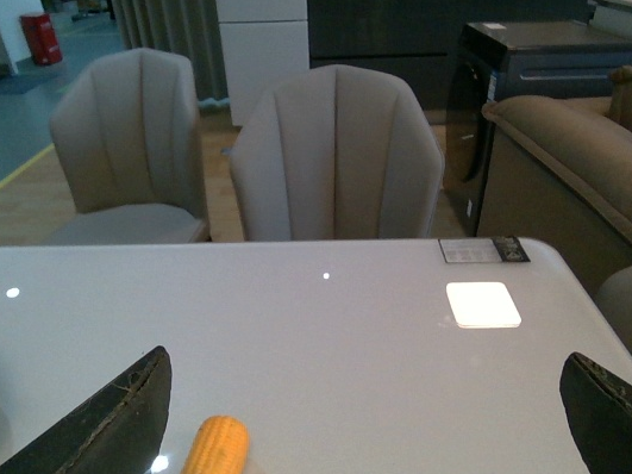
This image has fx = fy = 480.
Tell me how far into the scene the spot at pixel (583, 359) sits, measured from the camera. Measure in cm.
9.3 centimeters
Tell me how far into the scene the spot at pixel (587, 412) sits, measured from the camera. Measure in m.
0.088 meters
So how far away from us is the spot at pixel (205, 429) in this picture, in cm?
42.7 centimeters
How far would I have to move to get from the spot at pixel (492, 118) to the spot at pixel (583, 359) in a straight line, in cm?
175.2 centimeters
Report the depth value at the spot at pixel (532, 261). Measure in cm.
76.9 centimeters
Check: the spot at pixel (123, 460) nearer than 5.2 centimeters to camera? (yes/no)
no
